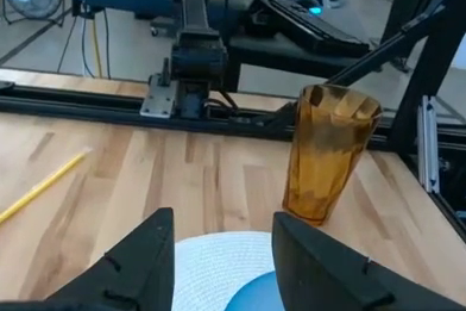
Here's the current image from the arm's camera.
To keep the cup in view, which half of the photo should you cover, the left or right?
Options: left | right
left
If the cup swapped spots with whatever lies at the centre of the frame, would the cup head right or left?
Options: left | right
left
